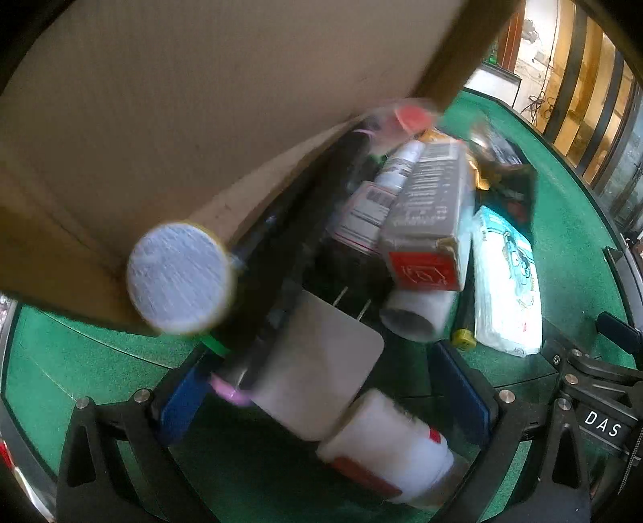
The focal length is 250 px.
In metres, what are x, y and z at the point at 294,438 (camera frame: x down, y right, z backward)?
(0.073, -0.012, -0.091)

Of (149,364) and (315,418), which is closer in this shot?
(315,418)

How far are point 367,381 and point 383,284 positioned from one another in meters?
0.048

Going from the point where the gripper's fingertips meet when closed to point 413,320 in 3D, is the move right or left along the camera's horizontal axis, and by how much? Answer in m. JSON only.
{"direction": "right", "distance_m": 0.034}

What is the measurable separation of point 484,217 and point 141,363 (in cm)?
21.9

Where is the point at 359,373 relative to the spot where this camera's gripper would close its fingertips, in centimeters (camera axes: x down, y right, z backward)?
(-0.1, 1.3, 5.4)

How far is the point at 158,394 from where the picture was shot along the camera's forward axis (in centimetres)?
6.4

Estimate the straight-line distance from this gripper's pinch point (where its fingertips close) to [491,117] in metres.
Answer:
0.513

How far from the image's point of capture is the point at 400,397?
10.1 centimetres

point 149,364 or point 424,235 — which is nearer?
point 424,235

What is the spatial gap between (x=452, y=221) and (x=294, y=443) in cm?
10.9

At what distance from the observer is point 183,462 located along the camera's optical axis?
0.079 m

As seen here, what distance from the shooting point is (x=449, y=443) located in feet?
0.284

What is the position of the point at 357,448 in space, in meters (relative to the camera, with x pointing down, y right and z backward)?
(0.053, 0.011, -0.061)

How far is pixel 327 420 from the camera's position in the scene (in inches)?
2.73

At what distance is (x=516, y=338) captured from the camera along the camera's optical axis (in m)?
0.089

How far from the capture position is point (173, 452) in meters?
0.081

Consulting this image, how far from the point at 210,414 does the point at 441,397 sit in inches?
4.40

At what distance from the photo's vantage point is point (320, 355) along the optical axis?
0.260ft

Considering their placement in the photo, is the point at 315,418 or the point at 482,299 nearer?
the point at 315,418

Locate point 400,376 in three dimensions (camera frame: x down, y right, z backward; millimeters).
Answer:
(50, 38, -107)

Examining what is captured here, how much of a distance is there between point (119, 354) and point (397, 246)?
0.160m

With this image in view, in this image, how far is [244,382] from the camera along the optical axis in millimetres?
68

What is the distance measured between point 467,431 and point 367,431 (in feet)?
0.131

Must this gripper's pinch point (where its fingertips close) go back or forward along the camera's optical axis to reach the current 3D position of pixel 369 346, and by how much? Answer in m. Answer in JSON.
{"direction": "back", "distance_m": 0.050}
